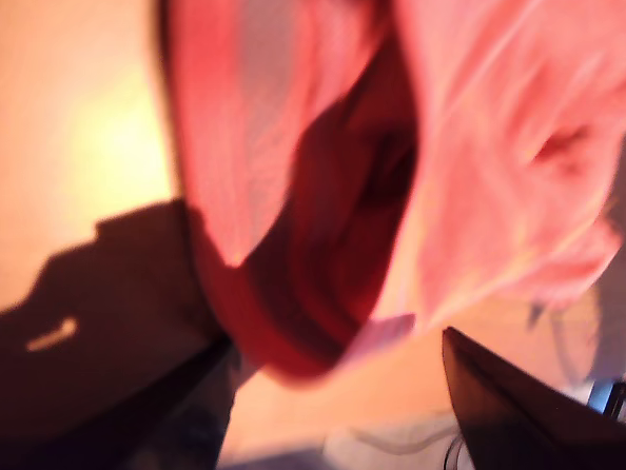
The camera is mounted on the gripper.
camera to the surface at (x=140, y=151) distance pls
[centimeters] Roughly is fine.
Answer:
11 cm
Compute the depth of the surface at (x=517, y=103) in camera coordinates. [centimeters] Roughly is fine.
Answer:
18 cm
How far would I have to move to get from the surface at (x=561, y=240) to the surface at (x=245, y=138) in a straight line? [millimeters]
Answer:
129 mm
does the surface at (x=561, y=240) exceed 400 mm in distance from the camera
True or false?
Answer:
false
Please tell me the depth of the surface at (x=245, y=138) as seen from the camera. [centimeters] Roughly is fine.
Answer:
13 cm
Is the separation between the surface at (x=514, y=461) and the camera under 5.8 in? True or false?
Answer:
true
